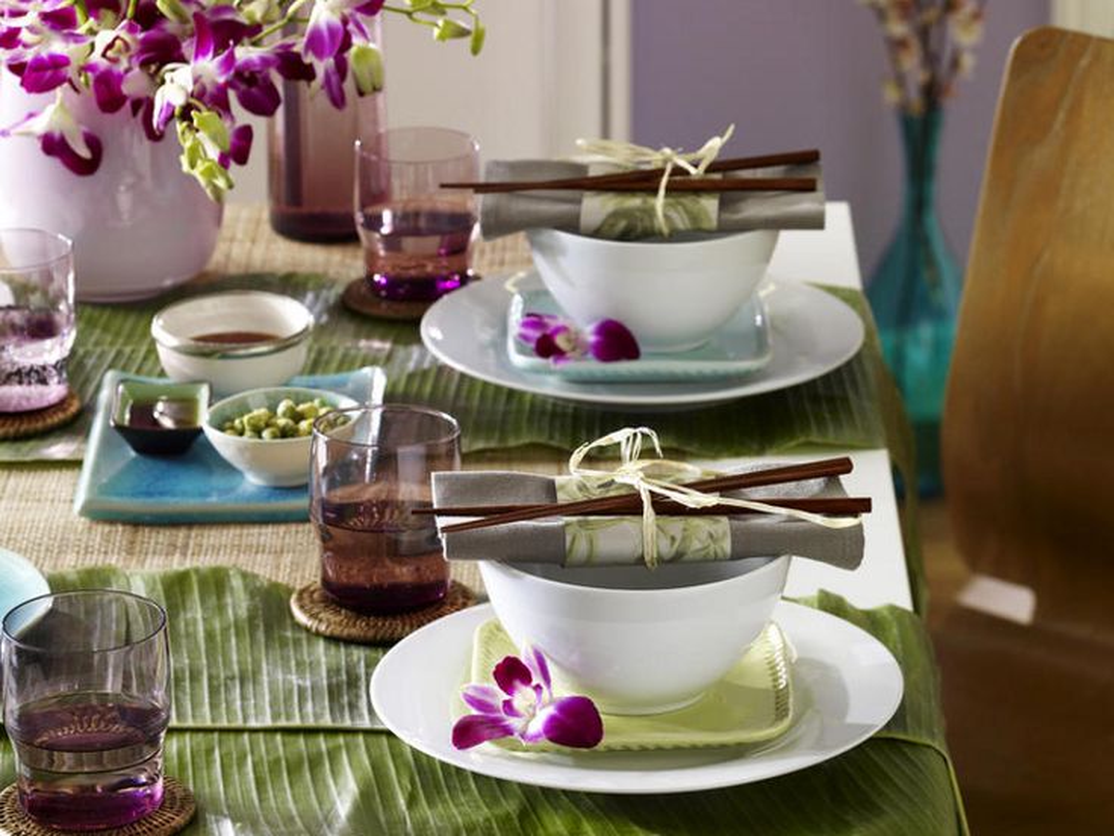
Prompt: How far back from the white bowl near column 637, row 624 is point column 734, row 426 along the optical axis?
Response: Roughly 0.50 m.

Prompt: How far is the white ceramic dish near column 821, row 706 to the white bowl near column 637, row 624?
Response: Roughly 0.11 m.

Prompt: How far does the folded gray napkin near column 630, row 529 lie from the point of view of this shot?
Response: Roughly 1.42 m.

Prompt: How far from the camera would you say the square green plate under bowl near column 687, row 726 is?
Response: Roughly 1.43 m.

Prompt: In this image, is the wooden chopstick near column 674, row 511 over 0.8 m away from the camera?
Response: Yep.

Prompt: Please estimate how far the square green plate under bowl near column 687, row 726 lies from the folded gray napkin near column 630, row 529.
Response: Roughly 0.10 m.

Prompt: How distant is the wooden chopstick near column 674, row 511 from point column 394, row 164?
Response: Roughly 0.72 m.

